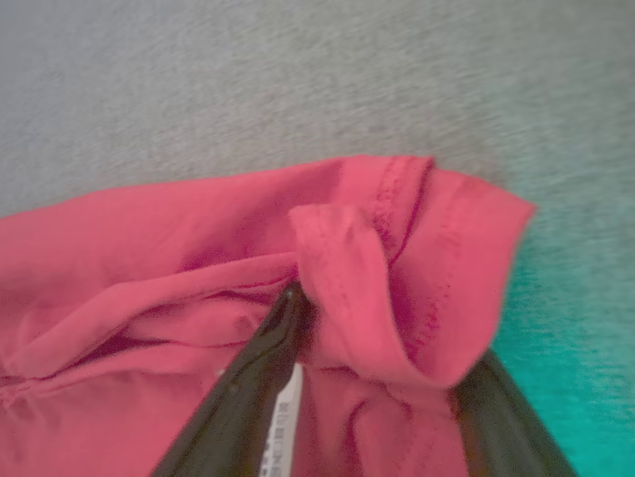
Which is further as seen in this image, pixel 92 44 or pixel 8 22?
pixel 8 22

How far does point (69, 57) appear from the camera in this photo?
167 millimetres

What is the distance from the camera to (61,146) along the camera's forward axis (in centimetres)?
15.9

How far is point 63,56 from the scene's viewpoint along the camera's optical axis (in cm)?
17.0

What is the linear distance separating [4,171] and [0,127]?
0.03 metres

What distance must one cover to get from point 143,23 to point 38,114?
0.07 m

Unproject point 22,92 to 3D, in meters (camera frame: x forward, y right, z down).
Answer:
(0.186, -0.152, -0.075)

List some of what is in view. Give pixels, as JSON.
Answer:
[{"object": "red hem", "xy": [392, 265]}]

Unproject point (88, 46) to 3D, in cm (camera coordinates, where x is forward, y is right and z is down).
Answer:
(15.9, -10.1, -8.5)

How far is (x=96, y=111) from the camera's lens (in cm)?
15.2

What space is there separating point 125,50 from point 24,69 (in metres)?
0.09

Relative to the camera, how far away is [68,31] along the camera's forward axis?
6.77 inches

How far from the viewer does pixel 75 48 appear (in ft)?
0.54

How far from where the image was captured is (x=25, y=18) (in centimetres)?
20.7

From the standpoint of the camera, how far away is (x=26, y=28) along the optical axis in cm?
20.2

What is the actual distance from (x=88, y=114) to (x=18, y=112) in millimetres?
64
